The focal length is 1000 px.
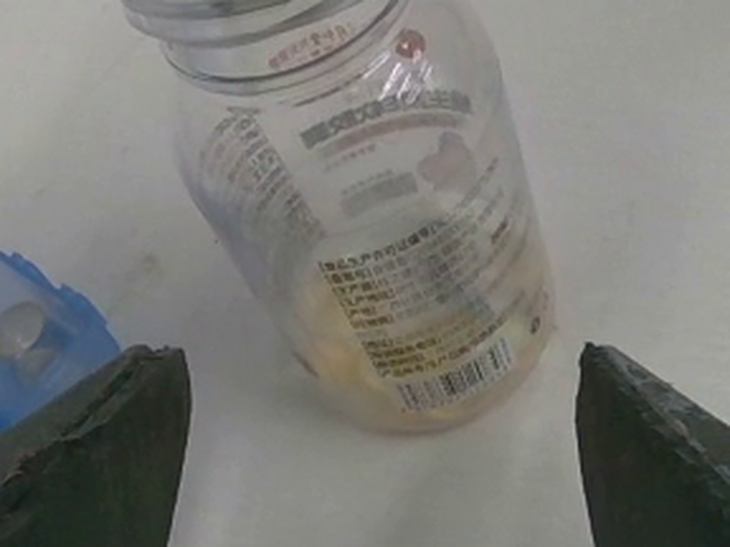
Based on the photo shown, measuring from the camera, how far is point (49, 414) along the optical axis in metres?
0.114

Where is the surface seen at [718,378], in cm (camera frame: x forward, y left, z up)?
(17.2, -6.1, -1.8)

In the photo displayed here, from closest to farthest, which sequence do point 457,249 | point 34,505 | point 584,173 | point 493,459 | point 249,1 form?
point 34,505, point 249,1, point 457,249, point 493,459, point 584,173

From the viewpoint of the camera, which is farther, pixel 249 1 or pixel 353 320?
pixel 353 320

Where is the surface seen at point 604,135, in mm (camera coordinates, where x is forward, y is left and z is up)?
(211, -51, 29)

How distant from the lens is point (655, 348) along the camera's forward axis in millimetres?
179

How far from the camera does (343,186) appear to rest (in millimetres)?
132

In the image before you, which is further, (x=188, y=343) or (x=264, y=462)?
(x=188, y=343)

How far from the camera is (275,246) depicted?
143 mm

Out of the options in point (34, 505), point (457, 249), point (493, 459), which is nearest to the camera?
point (34, 505)

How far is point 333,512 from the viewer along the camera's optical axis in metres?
0.178

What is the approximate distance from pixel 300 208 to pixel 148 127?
131 mm

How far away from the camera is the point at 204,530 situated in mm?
183

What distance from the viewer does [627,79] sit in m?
0.218

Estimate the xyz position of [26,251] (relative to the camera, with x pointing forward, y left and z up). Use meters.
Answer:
(0.241, 0.082, 0.005)

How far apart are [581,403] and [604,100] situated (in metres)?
0.093

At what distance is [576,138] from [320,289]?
89 mm

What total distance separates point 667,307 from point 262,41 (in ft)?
0.331

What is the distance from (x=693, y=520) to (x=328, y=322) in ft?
0.241

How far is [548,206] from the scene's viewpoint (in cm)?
20.5

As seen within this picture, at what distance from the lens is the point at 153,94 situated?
263 mm

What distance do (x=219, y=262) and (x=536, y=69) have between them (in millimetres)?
85

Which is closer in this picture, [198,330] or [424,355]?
[424,355]
